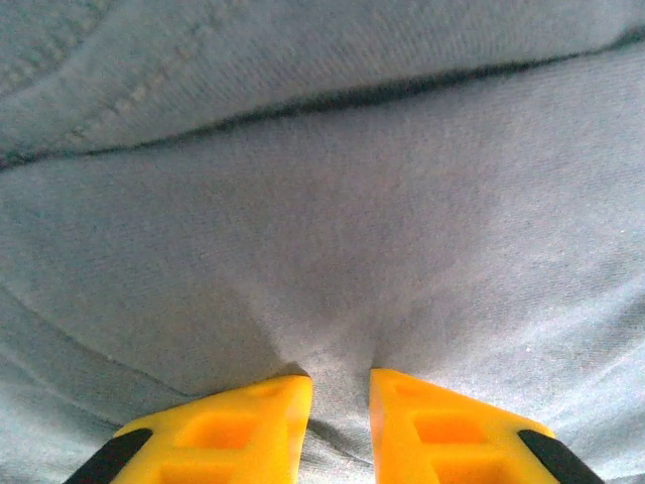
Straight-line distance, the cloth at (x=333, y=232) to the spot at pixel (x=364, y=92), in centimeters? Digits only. 2.3
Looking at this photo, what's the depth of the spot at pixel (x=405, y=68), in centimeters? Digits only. 5.5
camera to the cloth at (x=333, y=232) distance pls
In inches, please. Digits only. 2.7
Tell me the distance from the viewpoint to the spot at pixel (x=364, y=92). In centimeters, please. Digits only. 5.6
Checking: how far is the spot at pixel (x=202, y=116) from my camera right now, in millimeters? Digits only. 54
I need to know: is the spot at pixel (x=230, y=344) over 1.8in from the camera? yes
